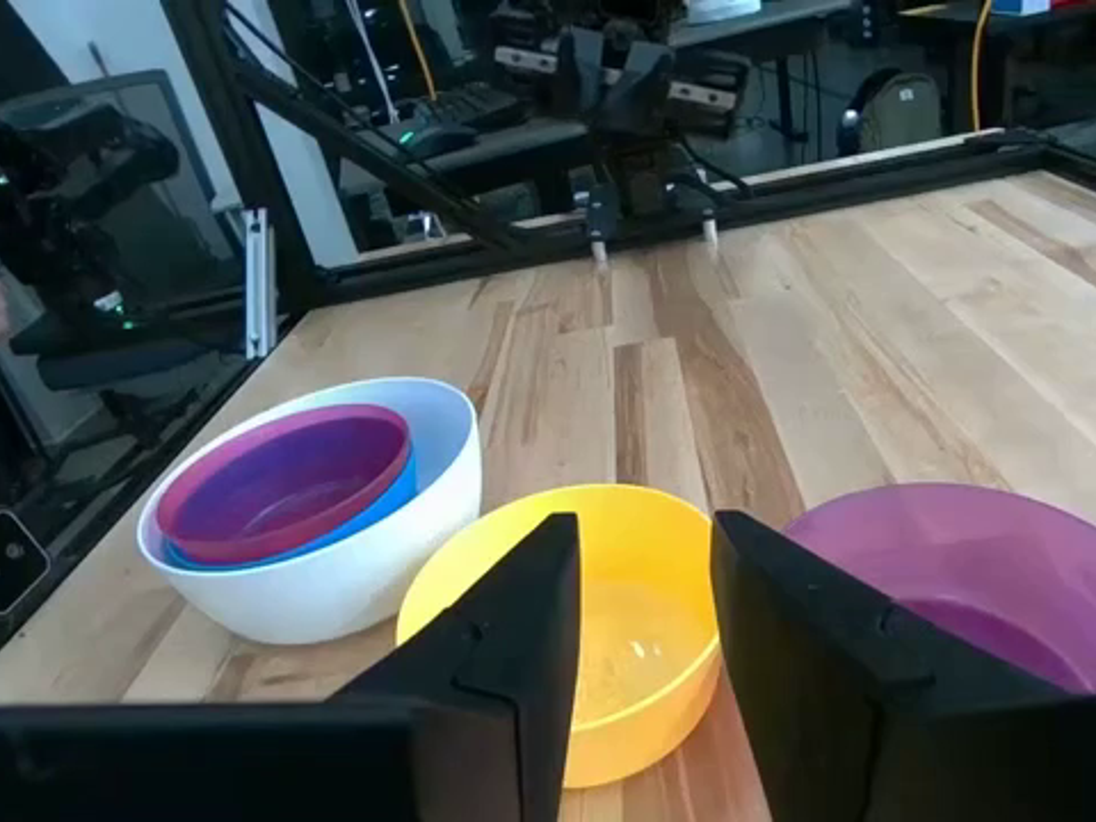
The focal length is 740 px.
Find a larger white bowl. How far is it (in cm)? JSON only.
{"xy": [313, 597], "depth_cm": 29.6}
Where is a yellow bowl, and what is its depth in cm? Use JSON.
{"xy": [649, 624], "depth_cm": 28.8}
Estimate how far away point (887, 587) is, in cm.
27.9
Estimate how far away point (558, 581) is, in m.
0.081
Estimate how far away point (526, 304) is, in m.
0.645
